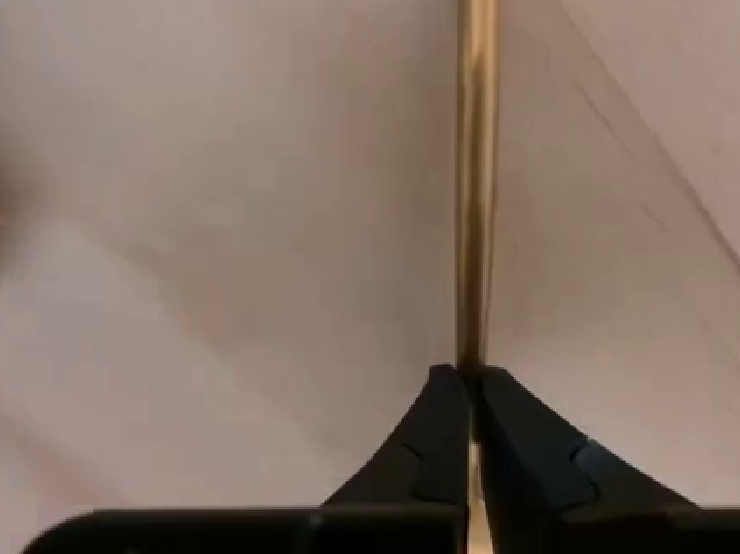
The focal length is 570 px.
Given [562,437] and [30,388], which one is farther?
[30,388]

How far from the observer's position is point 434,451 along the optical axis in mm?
70

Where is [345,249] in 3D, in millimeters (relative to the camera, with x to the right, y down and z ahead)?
(-4, -5, 109)

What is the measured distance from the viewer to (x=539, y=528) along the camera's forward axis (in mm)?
65

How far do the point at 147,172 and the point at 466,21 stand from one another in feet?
0.20

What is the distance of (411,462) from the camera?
0.07m

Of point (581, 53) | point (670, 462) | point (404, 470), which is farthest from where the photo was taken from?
point (670, 462)

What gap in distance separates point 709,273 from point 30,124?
128 mm

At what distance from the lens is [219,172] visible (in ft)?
0.35

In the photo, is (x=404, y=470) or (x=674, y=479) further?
(x=674, y=479)

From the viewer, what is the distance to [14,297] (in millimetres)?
116

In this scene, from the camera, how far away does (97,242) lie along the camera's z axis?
0.11 meters

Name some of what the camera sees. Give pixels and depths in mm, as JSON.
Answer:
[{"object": "gold spoon", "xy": [476, 165], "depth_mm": 101}]

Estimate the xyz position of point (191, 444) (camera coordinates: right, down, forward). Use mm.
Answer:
(-38, 36, 124)

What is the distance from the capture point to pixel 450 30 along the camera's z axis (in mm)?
96

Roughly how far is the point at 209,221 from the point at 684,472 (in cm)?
11.3

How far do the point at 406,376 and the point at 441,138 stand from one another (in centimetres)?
4.8

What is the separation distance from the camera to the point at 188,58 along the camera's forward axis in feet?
0.33
